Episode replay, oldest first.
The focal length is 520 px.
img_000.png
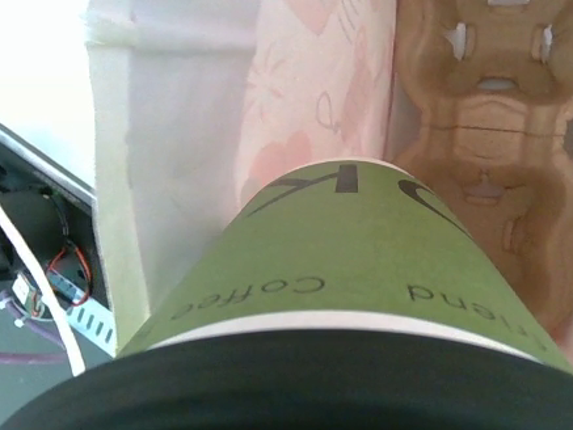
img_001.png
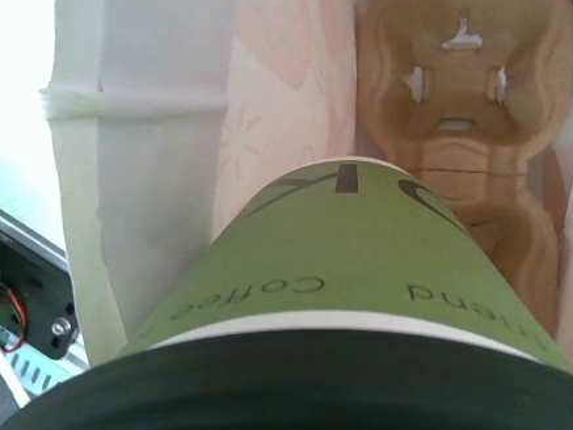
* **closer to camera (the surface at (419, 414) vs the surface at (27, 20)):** the surface at (419, 414)
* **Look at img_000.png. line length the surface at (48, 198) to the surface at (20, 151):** 2.2 in
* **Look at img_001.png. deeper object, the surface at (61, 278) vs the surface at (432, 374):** the surface at (61, 278)
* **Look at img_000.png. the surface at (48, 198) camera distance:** 17.1 in
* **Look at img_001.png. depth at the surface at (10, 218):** 16.3 in
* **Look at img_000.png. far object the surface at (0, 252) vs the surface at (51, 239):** the surface at (51, 239)
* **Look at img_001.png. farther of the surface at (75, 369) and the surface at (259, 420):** the surface at (75, 369)
